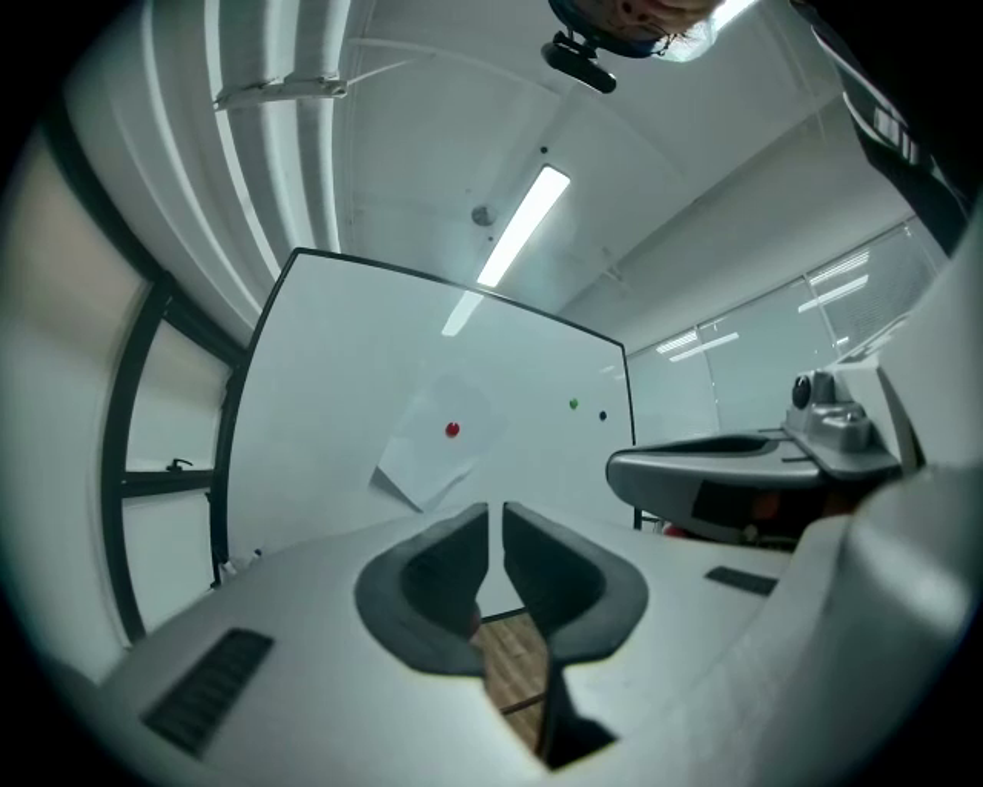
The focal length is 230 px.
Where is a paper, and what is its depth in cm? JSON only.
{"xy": [424, 463], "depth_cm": 47.1}
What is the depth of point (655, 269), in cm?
196.0
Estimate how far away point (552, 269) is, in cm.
248.3
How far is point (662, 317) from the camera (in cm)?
198.7
